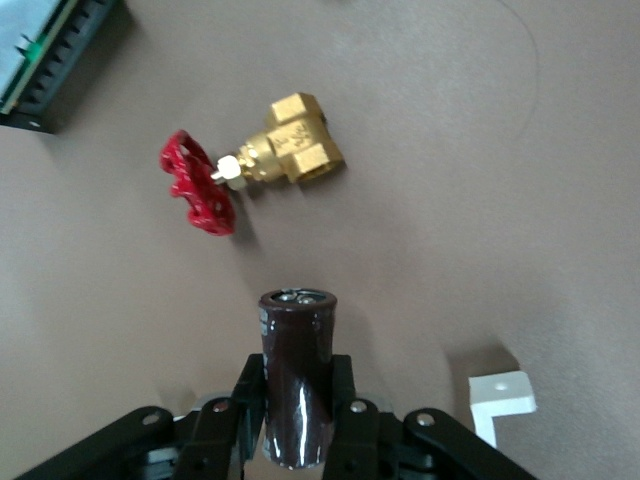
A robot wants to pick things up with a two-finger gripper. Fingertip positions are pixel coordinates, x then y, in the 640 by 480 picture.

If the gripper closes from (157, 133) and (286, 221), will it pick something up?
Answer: Yes

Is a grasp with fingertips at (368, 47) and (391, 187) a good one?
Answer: No

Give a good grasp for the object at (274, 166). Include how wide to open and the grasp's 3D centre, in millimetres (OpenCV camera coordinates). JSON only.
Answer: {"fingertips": [[250, 86], [313, 223]], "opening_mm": 74, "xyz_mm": [-20, -44, 191]}

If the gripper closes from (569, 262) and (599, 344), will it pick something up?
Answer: No

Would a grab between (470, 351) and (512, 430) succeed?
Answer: Yes

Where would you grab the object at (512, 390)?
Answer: [[489, 354], [509, 430]]

